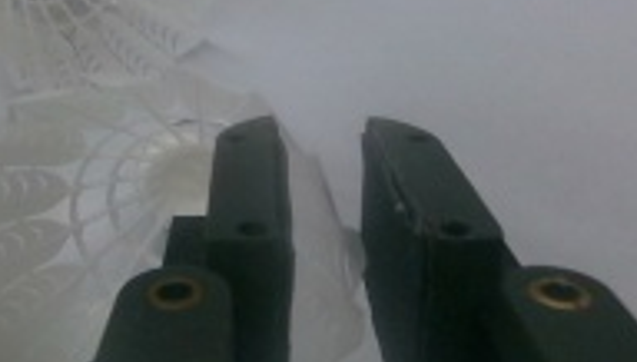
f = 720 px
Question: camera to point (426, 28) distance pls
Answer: 8.3 inches.

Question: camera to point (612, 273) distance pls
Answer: 6.4 inches.

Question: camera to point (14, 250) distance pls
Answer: 6.5 inches.

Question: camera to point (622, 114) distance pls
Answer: 7.5 inches.

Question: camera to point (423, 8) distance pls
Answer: 8.6 inches.

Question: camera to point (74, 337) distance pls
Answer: 5.9 inches.

